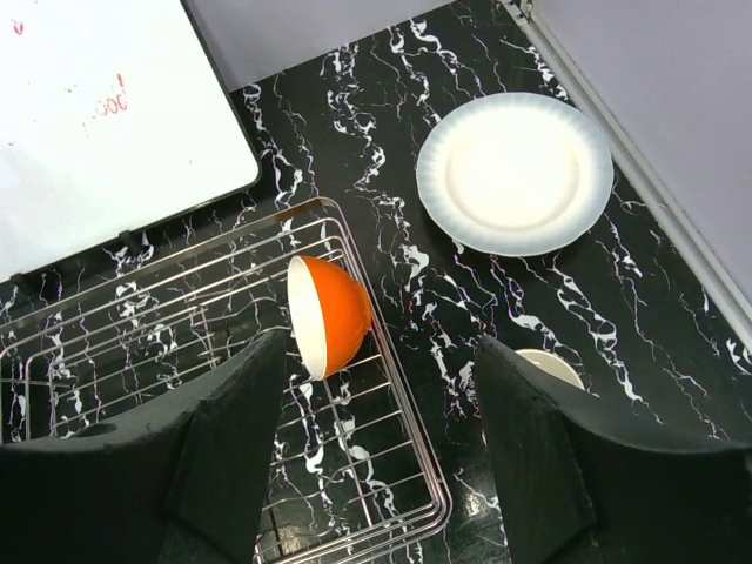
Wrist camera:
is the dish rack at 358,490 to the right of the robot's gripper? no
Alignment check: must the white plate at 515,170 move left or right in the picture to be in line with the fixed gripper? left
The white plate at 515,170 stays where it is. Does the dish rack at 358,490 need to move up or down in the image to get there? up
